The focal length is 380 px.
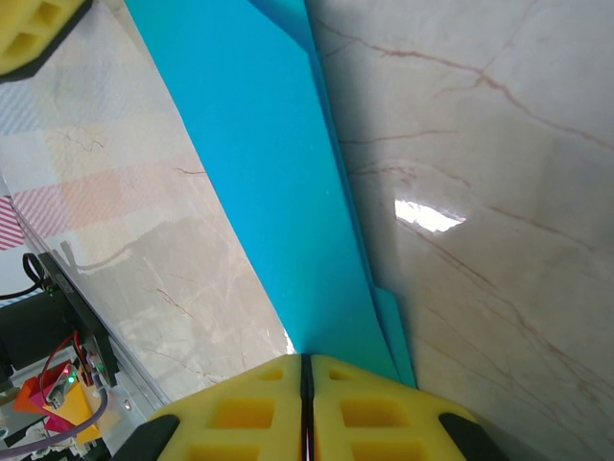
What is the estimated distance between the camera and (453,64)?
0.05 metres

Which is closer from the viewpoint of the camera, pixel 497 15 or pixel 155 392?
pixel 497 15

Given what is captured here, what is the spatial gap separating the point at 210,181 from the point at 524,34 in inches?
2.81

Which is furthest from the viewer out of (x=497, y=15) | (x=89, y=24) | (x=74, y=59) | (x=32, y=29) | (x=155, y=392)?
(x=155, y=392)

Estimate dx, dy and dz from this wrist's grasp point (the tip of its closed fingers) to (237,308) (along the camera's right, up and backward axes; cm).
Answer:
(-2.2, 1.1, -2.4)

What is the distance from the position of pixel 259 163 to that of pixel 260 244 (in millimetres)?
20

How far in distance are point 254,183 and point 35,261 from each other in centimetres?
46.0

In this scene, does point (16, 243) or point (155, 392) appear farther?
point (16, 243)

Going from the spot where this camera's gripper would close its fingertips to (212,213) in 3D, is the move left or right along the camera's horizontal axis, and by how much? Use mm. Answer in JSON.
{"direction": "left", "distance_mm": 27}

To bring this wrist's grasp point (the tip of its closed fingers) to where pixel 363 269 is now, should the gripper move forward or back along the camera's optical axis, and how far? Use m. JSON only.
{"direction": "back", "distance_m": 0.024}

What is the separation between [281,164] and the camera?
73mm

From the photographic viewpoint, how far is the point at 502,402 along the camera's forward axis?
5.9cm

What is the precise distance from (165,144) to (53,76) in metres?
0.11

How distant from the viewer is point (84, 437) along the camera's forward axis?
0.78 m

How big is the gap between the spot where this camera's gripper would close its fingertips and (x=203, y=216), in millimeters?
54

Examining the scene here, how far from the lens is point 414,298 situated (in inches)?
2.54

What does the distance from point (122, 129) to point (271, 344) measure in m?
0.09

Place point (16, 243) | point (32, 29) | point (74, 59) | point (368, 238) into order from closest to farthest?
point (368, 238) → point (32, 29) → point (74, 59) → point (16, 243)

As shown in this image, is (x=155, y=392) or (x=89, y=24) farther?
(x=155, y=392)

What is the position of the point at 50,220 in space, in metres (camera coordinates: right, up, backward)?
(-0.228, 0.010, -0.338)

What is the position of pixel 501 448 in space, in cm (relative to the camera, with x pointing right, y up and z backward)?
(3.3, -3.6, -6.2)

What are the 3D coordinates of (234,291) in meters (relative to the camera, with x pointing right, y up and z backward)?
(-0.020, -0.018, -0.114)

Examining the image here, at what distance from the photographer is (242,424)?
7.0 cm

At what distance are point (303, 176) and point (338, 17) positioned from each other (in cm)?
2.6

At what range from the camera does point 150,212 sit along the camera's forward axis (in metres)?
0.14

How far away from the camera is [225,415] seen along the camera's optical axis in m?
0.07

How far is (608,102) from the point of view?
0.124ft
